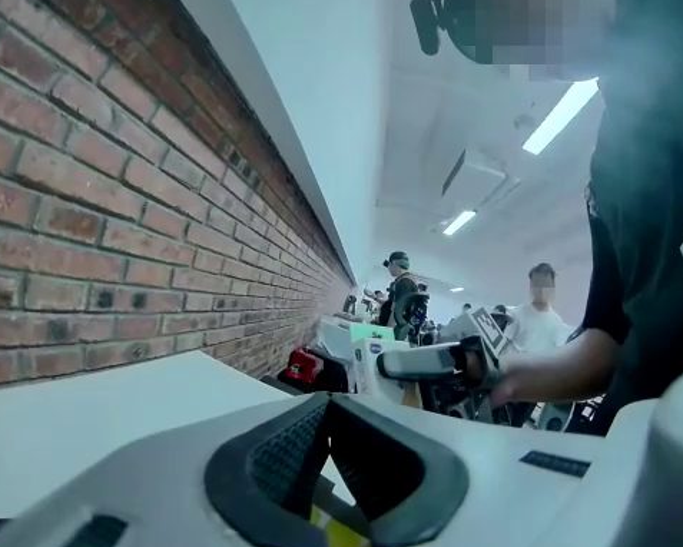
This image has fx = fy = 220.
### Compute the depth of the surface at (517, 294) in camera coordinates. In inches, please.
approximately 171.5 in

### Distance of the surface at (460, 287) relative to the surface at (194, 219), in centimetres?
approximately 525.2 cm

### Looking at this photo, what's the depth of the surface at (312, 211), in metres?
approximately 1.250 m

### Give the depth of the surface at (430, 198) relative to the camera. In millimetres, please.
approximately 3756 mm

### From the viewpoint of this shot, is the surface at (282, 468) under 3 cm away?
no

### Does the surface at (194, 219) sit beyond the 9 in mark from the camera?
yes

